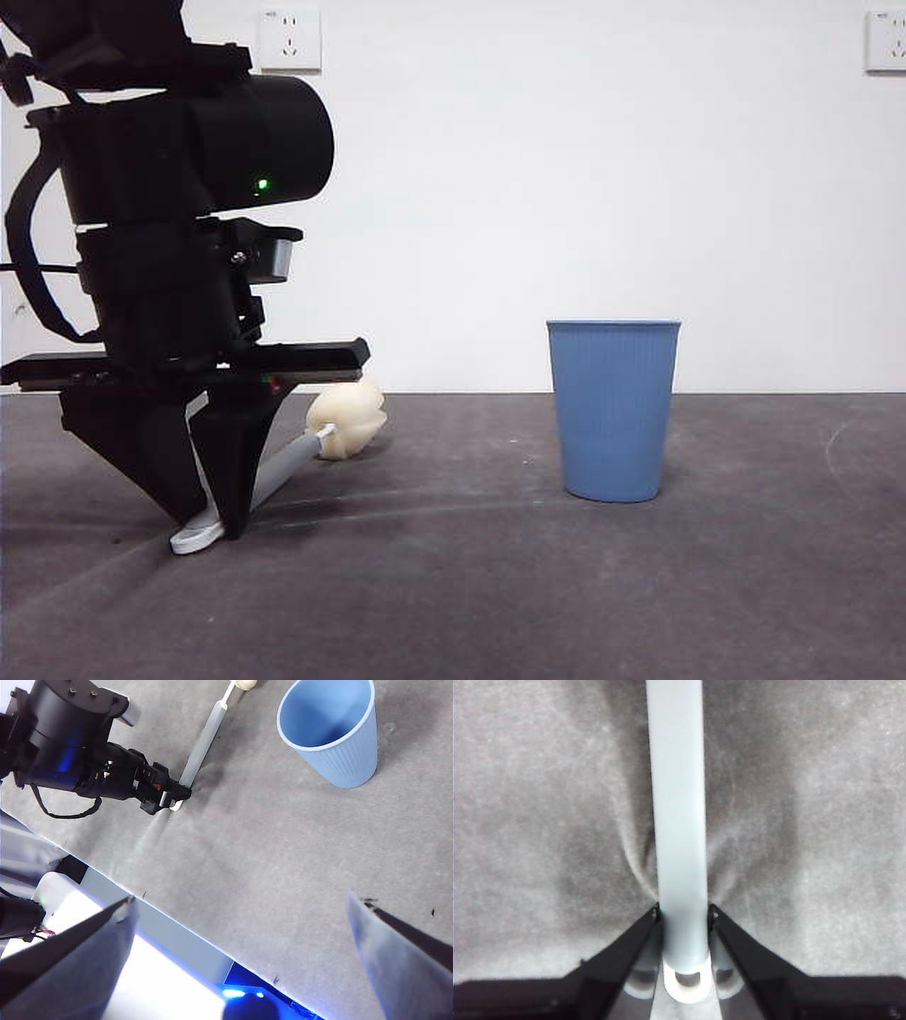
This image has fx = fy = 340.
* **Up/down to aim the jaws at the cup brush at (206, 739) (camera frame):** Up.
* **the cup brush at (206, 739) distance from viewpoint:** 476 mm.
* **the cup brush at (206, 739) lateral offset from the jaws:** Left: 54 mm.
